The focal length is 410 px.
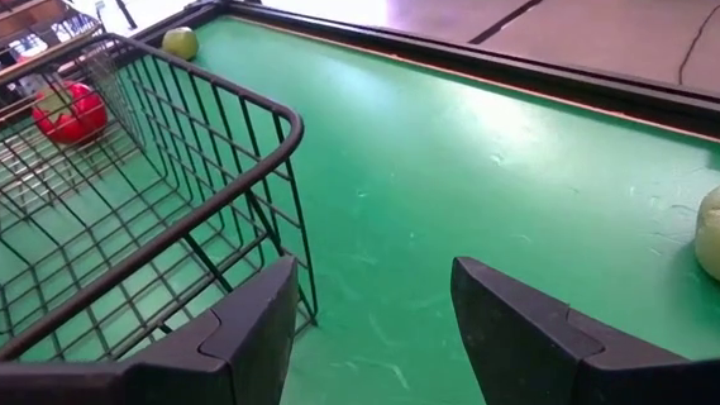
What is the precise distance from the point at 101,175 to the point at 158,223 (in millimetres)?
134

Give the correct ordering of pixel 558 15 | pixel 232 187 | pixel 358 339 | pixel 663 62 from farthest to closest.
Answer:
pixel 558 15 → pixel 663 62 → pixel 358 339 → pixel 232 187

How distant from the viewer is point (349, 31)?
0.497 meters

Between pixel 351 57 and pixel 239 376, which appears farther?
pixel 351 57

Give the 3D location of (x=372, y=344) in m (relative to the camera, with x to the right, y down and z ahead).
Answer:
(0.007, 0.076, 0.219)

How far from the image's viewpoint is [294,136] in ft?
0.475

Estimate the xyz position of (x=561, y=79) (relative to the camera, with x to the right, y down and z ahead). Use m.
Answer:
(0.158, -0.097, 0.330)

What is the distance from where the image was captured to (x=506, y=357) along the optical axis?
0.263 feet

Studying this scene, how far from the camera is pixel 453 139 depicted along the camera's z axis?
1.077ft

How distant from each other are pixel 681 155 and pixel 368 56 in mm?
313

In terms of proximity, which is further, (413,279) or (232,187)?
(413,279)

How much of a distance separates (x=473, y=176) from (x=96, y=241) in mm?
310

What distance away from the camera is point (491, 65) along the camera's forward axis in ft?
1.233

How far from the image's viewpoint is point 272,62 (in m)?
0.521

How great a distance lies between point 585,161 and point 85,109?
1.594 feet

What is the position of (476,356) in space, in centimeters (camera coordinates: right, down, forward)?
(2.6, 3.5, 9.3)

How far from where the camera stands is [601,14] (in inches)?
85.59

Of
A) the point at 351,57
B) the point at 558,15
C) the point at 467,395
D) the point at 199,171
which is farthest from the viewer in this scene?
the point at 558,15

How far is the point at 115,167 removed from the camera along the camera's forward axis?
1.355 ft

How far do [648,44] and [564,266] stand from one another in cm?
217.7

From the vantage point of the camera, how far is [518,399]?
7.7cm

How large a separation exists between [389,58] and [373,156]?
0.551 feet
